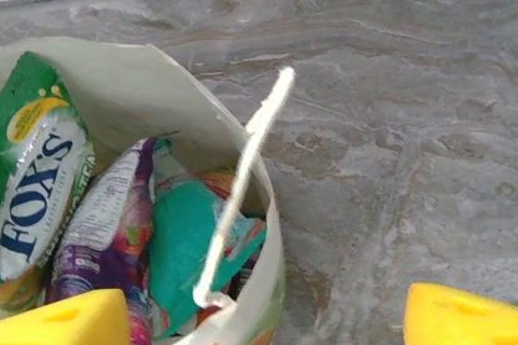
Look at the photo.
Ignoring left-right and up-down, how far ahead of the fingers along the tool axis is the purple packet located at column 103, row 250? Don't use digits.
Fourteen centimetres.
gripper to the teal packet located at column 187, row 212: go left or go right?
Left.
How far does the arm still need to advance before the fingertips are even with the green packet located at column 15, row 184? Don't use digits.
Fifteen centimetres.
Is the green packet located at column 15, row 184 left or right of the gripper, and by how much? Don't use digits.
Thirteen centimetres left.
How deep is the teal packet located at column 187, row 212 relative to the fingertips, in the gripper's pointing direction? Don't use digits.
Eighteen centimetres.
side-to-side offset of the purple packet located at column 103, row 250 from fingertips
Don't use digits.
Nine centimetres left.
